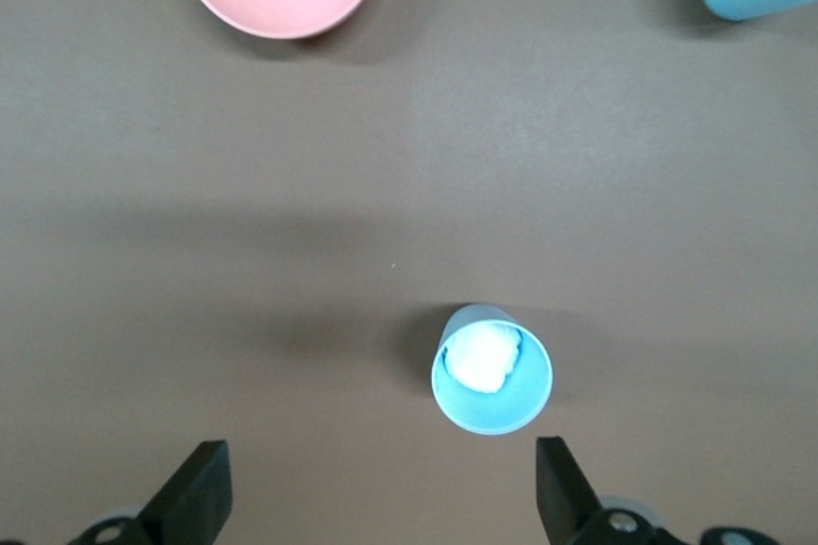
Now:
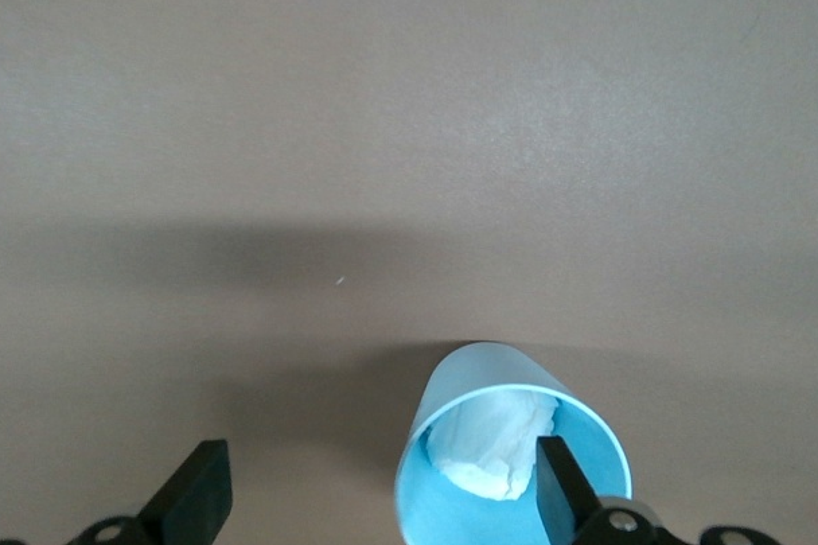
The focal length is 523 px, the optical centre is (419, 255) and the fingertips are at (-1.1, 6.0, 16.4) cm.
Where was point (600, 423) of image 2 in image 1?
[545, 354]
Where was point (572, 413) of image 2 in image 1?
[534, 343]
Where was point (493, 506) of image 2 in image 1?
[484, 395]
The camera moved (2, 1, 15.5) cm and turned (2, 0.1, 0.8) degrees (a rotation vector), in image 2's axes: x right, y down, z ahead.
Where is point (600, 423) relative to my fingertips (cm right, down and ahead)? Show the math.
Same point in image 1: (545, 354)
Lens distortion: small
Corrected for the turn = (545, 354) rotated by (-2, -0.1, -0.8) degrees = (546, 371)
Shift in x = 546 - 600 = -54 px
Pixels from centre = 546 - 419 = 127 px
Depth = (focal length * move right - pixels from centre * move ahead) / shift = (523 * 2 - 127 * 15.5) / (-54) = (1046 - 1968.5) / (-54) = -922.5 / (-54) = 17.1 cm
Right of the camera = (x - centre x) * depth / focal length = (600 - 419) * 17.1 / 523 = 5.9 cm
Down from the camera = (y - centre y) * depth / focal length = (423 - 255) * 17.1 / 523 = 5.5 cm
From the fingertips = (right, down, depth) - fingertips = (5.9, 5.5, 17.1) - (-1.1, 6.0, 16.4) = (7.0, -0.5, 0.7) cm
Between the fingers? no
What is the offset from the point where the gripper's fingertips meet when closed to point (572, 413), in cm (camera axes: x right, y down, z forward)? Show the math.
Same point in image 1: (534, 343)
Lens distortion: small
Corrected for the turn = (534, 343) rotated by (-2, -0.1, -0.8) degrees = (535, 360)
Shift in y = 360 - 413 = -53 px
Pixels from centre = 360 - 255 = 105 px
Depth = (focal length * move down - pixels from centre * move ahead) / shift = (523 * 1 - 105 * 15.5) / (-53) = (523 - 1627.5) / (-53) = -1104.5 / (-53) = 20.8 cm
Right of the camera = (x - centre x) * depth / focal length = (572 - 419) * 20.8 / 523 = 6.1 cm
Down from the camera = (y - centre y) * depth / focal length = (413 - 255) * 20.8 / 523 = 6.3 cm
From the fingertips = (right, down, depth) - fingertips = (6.1, 6.3, 20.8) - (-1.1, 6.0, 16.4) = (7.2, 0.3, 4.4) cm
Between the fingers? no
